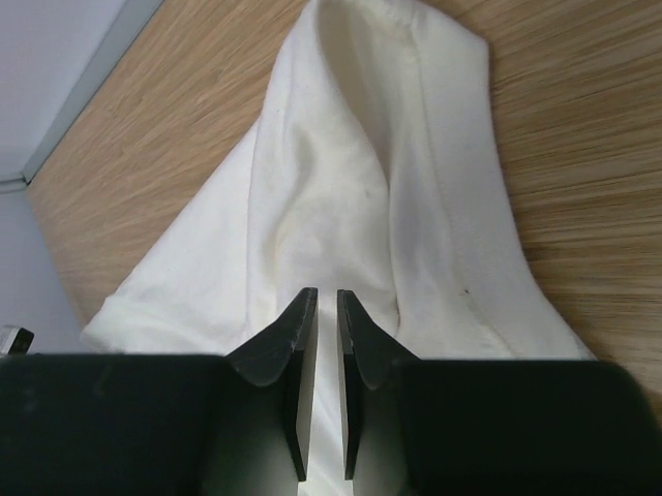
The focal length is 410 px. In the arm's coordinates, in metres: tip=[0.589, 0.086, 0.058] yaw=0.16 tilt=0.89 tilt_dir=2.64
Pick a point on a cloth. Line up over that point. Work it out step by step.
Cloth: at (352, 156)
Where the gripper would land: (366, 276)
Offset right in the picture ≈ -0.006 m
Offset up in the picture ≈ 0.047 m
Picture right, in the arm's axes = (cos(yaw), sin(yaw)) = (cos(0.16), sin(0.16)) = (0.987, 0.159)
Picture up, in the arm's axes = (-sin(yaw), cos(yaw)) = (-0.159, 0.987)
Move = offset right × picture right + offset up × picture up = -0.006 × (0.987, 0.159) + 0.047 × (-0.159, 0.987) = (-0.013, 0.045) m
Goal = tip + move = (0.589, 0.086) + (-0.013, 0.045) = (0.576, 0.131) m
Length of the move = √((-0.013)² + 0.045²) = 0.047 m
Lined up to begin with (within 0.02 m)? 0.047 ≥ 0.02, so no
